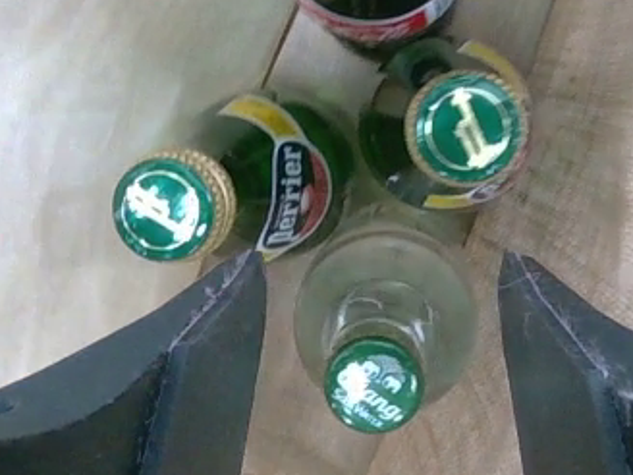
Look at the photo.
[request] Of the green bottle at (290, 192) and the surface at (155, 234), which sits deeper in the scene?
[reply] Farther: the green bottle at (290, 192)
